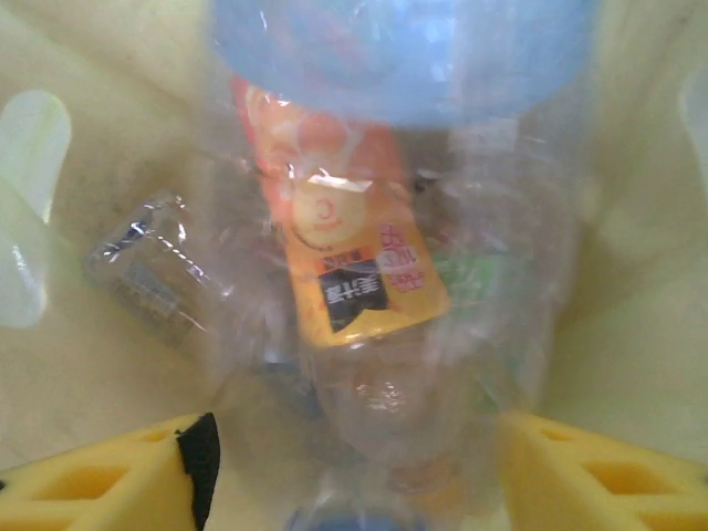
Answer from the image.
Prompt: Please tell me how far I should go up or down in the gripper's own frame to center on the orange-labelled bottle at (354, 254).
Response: up by 2.6 centimetres

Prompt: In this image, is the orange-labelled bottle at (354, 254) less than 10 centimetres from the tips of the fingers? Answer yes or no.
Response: yes

